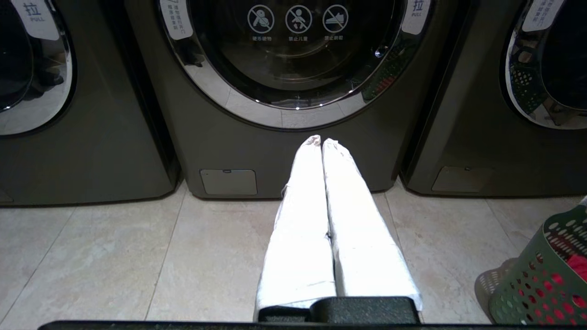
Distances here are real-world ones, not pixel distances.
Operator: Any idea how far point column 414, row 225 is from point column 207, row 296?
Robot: 623 millimetres
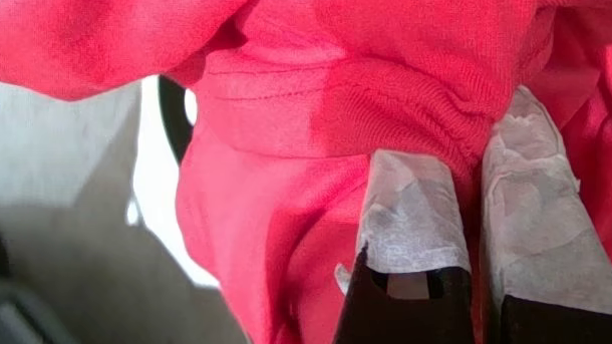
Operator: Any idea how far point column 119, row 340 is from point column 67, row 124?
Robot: 194 millimetres
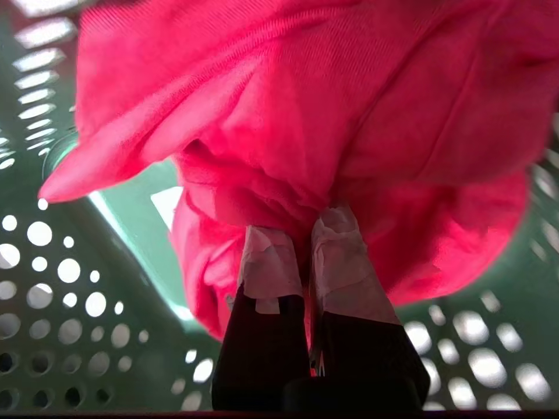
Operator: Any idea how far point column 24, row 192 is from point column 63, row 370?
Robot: 140 millimetres
